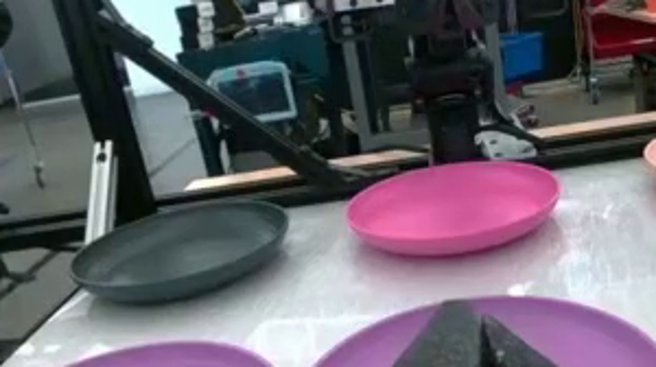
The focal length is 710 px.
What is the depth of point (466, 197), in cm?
68.6
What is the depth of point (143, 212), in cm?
77.8
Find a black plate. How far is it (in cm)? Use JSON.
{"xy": [191, 247], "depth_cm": 68.3}
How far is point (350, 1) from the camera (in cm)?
58.1
